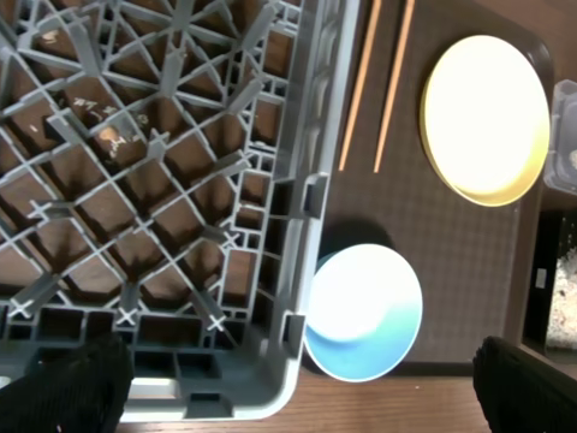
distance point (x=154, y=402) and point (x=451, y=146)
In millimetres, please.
Just about 368 mm.
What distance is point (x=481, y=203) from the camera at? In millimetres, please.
Its depth is about 418 mm.
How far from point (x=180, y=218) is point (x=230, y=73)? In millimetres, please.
I'd say 126 mm.
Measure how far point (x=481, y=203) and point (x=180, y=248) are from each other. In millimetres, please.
316 mm or so.
